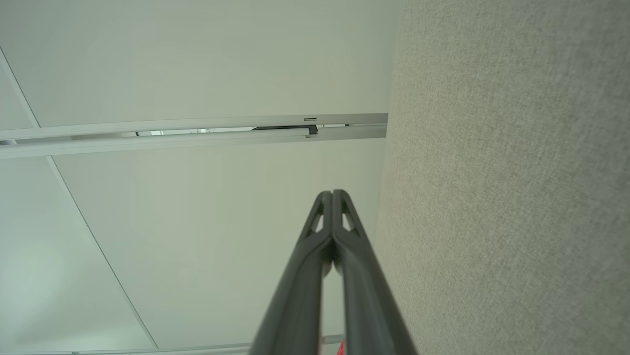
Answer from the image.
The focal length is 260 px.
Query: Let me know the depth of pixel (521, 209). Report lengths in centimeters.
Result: 15.1 centimeters.
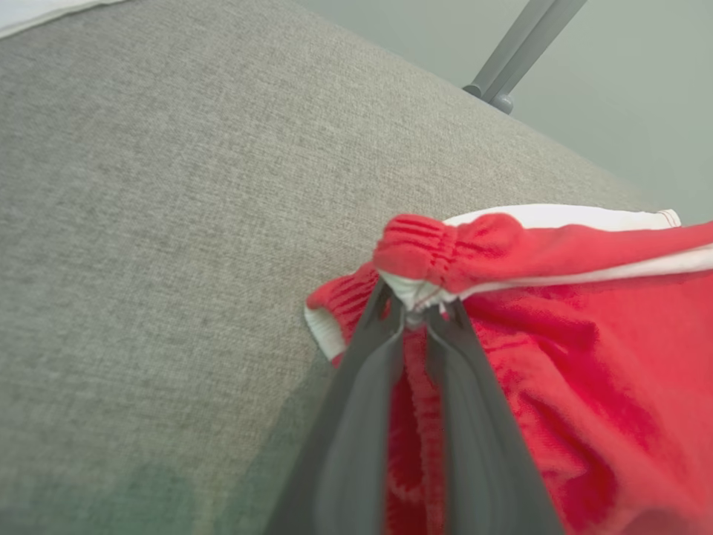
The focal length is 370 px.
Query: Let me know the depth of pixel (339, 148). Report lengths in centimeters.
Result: 15.9 centimeters.
